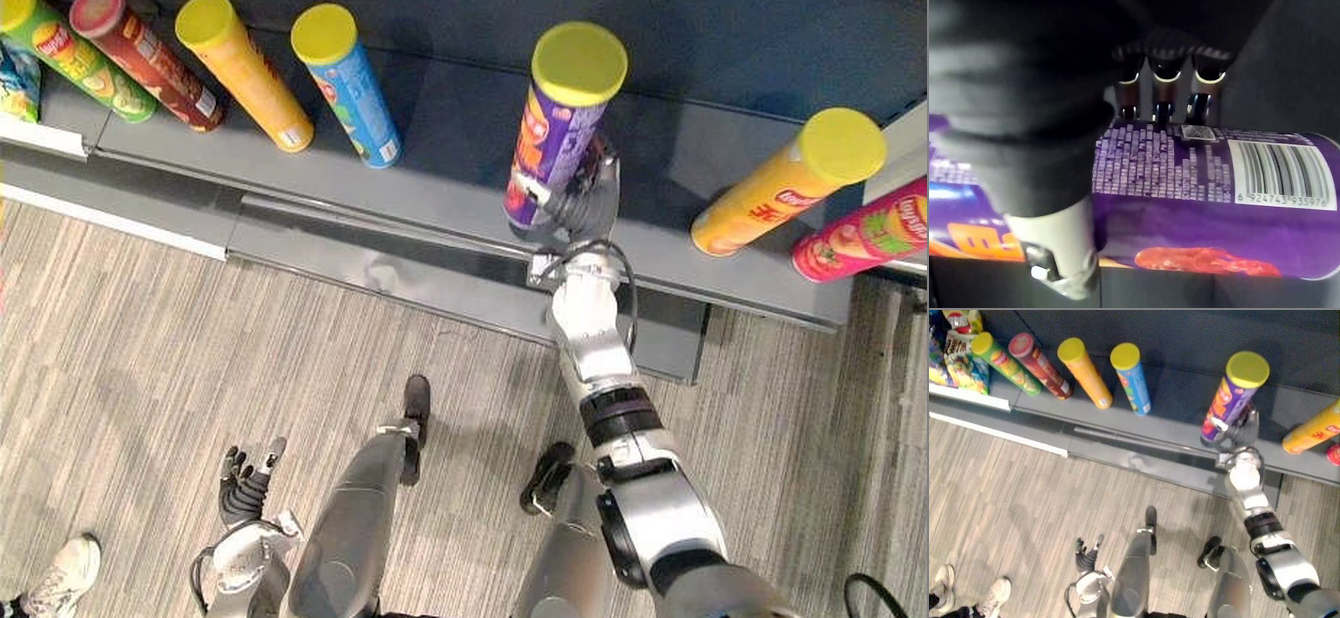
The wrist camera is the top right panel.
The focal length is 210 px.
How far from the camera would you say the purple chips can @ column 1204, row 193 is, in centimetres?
9.0 cm.

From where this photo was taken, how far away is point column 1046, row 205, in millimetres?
60 mm.

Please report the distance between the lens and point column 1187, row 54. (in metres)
0.065 m.

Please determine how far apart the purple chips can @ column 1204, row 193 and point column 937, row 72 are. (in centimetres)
9.1 cm.

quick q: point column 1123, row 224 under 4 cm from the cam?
No.

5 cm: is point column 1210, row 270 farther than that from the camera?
Yes.

